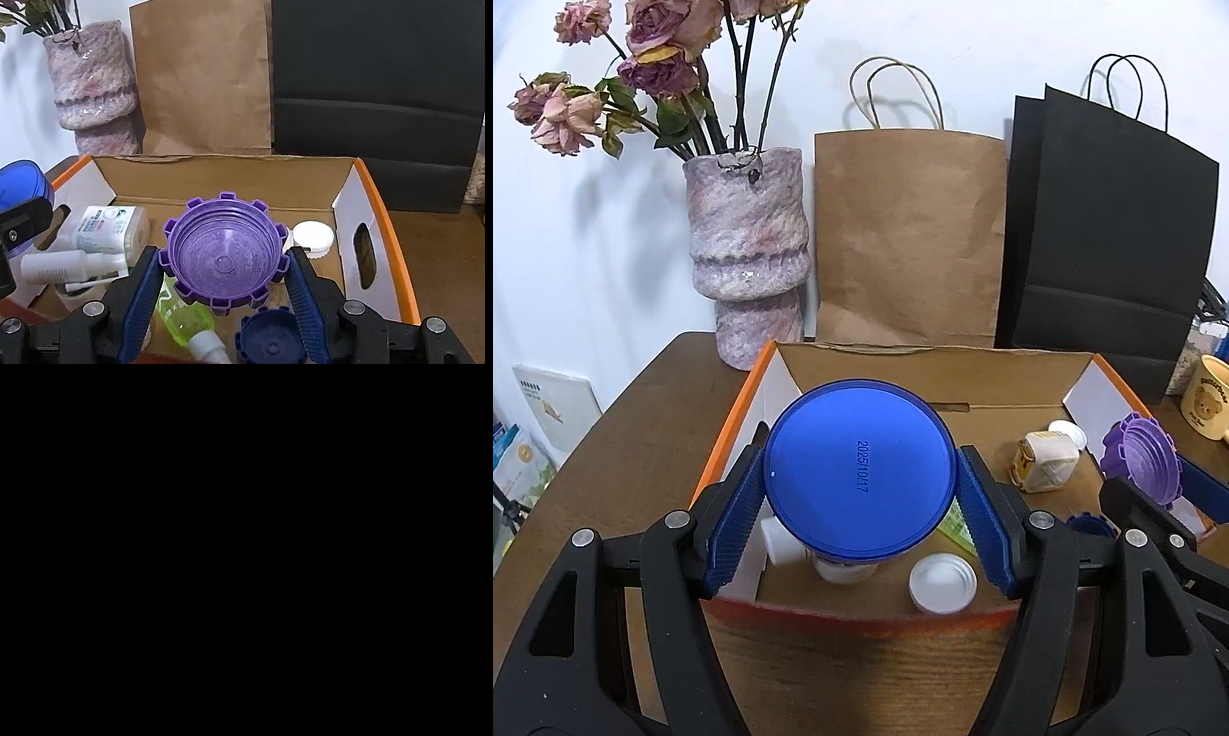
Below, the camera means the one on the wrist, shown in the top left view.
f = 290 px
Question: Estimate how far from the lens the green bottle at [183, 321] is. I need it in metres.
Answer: 0.18 metres

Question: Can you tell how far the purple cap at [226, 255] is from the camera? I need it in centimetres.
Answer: 12 centimetres

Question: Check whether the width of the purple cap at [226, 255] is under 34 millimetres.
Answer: no

